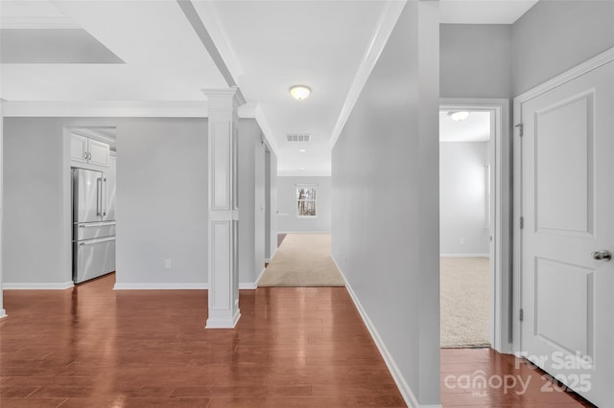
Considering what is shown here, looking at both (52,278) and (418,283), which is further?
(52,278)

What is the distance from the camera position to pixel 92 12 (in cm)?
191

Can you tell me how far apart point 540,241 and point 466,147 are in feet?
16.8

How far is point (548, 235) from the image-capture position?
2.02m

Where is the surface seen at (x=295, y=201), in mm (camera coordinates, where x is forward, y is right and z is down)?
(12898, -537, -107)

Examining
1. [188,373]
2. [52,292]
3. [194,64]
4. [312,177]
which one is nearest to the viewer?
[188,373]

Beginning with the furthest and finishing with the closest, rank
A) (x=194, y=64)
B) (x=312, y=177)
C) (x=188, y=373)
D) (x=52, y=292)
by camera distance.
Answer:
(x=312, y=177), (x=52, y=292), (x=194, y=64), (x=188, y=373)

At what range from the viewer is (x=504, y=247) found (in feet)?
7.63

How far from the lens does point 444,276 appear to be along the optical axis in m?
4.81

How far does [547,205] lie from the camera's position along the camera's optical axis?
6.66 feet

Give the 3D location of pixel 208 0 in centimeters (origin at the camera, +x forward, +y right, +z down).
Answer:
(201, -68, -142)

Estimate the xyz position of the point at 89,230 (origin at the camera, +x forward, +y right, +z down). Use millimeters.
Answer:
(4570, -3446, 418)

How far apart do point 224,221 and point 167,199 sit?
5.68 ft

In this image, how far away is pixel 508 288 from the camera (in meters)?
2.32

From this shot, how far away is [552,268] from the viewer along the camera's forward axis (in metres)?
2.00

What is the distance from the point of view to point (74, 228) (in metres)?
4.37

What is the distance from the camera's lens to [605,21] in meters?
1.59

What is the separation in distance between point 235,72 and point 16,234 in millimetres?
4018

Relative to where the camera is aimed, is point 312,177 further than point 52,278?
Yes

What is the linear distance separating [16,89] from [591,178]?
18.6ft

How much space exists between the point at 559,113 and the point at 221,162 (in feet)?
9.05

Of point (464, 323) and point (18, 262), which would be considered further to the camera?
point (18, 262)

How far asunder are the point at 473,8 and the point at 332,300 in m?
3.23
